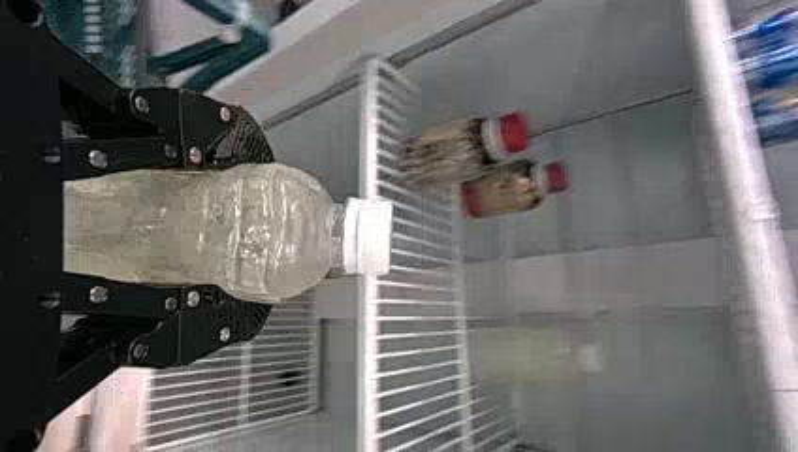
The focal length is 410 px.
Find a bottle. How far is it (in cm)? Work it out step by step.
Pixel: (241, 228)
Opposite edges: (227, 170), (227, 290)
Size in the image = 290 - 170 = 120 px
Actual size ≈ 4.3 cm
Distance from the camera = focal length · actual size / size in the image = 410 · 4.3 / 120 = 14.7 cm
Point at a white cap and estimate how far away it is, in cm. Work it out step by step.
Pixel: (369, 213)
Opposite edges: (365, 274), (369, 201)
Size in the image = √((369 - 365)² + (274 - 201)²) = 73 px
Actual size ≈ 2.9 cm
Distance from the camera = focal length · actual size / size in the image = 410 · 2.9 / 73 = 16.3 cm
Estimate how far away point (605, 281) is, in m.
0.57
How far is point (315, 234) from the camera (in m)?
0.15
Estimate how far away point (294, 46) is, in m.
0.43
